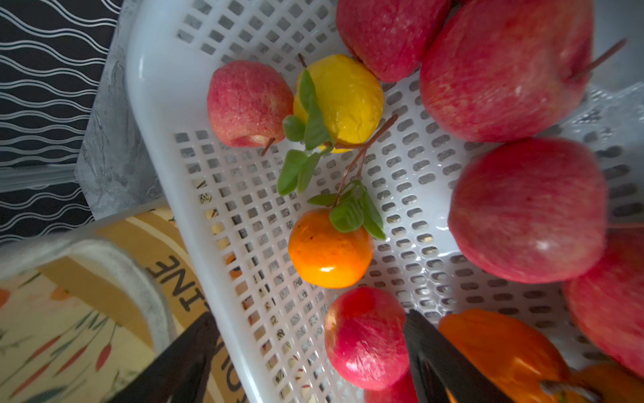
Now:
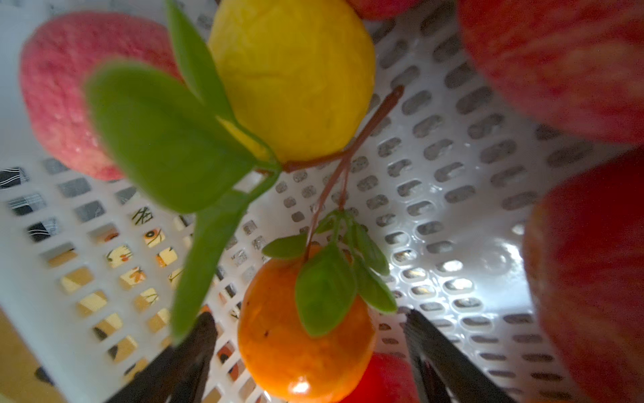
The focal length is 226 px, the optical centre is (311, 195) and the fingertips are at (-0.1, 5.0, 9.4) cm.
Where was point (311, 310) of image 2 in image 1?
[339, 221]
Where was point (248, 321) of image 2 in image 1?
[299, 234]
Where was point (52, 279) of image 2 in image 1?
[196, 194]
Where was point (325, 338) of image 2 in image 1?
[346, 236]
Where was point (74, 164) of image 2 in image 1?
[227, 132]
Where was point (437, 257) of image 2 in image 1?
[412, 219]
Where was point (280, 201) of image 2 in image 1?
[314, 181]
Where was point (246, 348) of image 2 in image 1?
[297, 247]
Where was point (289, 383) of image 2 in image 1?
[322, 263]
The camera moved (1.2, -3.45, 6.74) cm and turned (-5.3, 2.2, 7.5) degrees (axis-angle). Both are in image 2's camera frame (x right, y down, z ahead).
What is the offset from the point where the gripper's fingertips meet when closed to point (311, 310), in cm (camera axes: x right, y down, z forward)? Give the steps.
Match in image 1: (339, 221)
Lens distortion: small
With the camera's turn undone = (339, 221) rotated by (5.3, -2.2, -7.5) degrees = (332, 197)
Disparity in y = 197 − 310 = -113 px
Pixels from centre = 197 − 195 = 2 px
Depth = (focal length × move down − pixels from centre × move ahead) ÷ disparity = (226 × (-3.45) − 2 × 6.74) ÷ (-113) = (-779.7 − 13.48) ÷ (-113) = -793.18 ÷ (-113) = 7.0 cm
Right of the camera ≈ 0.0 cm
Down from the camera ≈ 3.3 cm
Offset = (right, down, depth) − fingertips = (0.0, 3.3, 7.0) − (-0.1, 5.0, 9.4) = (0.1, -1.7, -2.4) cm
Would closing now pinch that exact spot? no
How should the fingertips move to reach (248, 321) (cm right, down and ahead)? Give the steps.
Match in image 1: (299, 234)
Lens distortion: small
With the camera's turn undone = (299, 234) rotated by (5.3, -2.2, -7.5) degrees = (294, 215)
Disparity in y = 215 − 321 = -106 px
Pixels from centre = 215 − 195 = 20 px
Depth = (focal length × move down − pixels from centre × move ahead) ÷ disparity = (226 × (-3.45) − 20 × 6.74) ÷ (-106) = (-779.7 − 134.8) ÷ (-106) = -914.5 ÷ (-106) = 8.6 cm
Right of the camera ≈ -2.4 cm
Down from the camera ≈ 4.5 cm
Offset = (right, down, depth) − fingertips = (-2.4, 4.5, 8.6) − (-0.1, 5.0, 9.4) = (-2.3, -0.5, -0.8) cm
Would closing now pinch that exact spot? maybe
